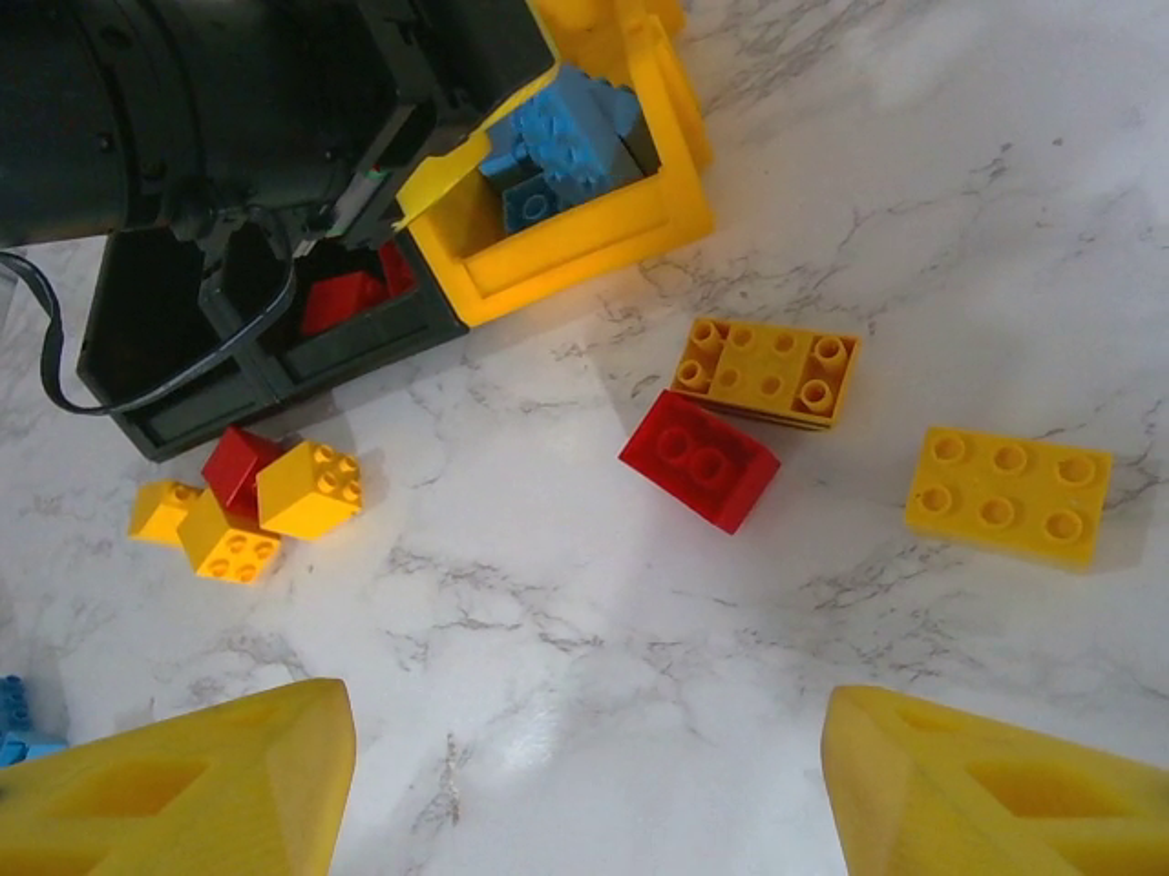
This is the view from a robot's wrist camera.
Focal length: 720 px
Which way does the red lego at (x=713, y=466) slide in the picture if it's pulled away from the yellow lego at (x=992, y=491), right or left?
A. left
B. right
A.
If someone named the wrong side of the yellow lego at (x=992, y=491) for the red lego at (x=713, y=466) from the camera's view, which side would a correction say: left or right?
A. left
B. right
A.
